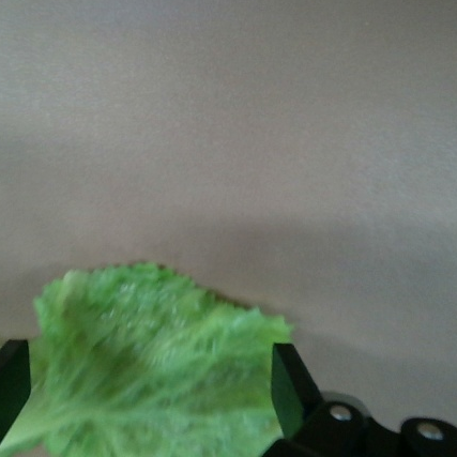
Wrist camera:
What is the vertical displacement of the green lettuce leaf from the gripper axis in the gripper frame?
=> Down 0.5 centimetres.
Is the green lettuce leaf left or right of the gripper, and by how much?
=> Left 0.1 centimetres.
